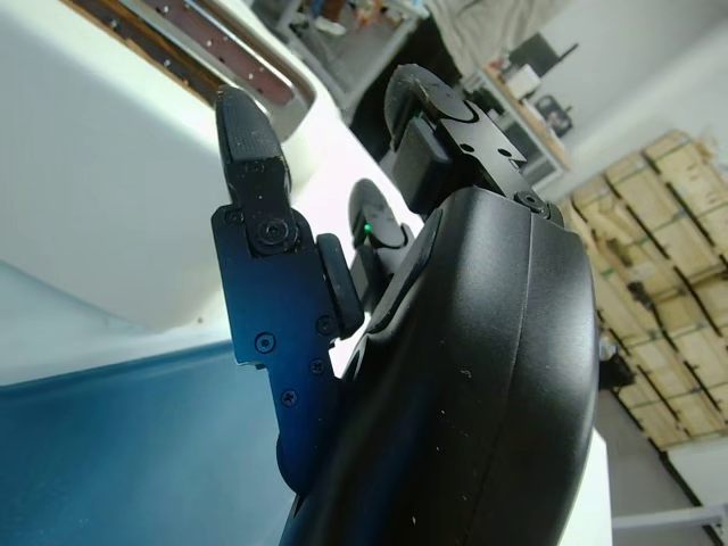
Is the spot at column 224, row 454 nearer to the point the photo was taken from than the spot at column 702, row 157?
Yes.
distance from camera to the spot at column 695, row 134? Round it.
2.3 m.
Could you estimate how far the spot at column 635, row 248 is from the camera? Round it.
2.4 m.
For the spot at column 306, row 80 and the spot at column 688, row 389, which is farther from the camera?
The spot at column 688, row 389.
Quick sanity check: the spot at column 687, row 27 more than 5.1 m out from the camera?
No.
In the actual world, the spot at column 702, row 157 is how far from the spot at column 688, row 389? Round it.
1.6 m.
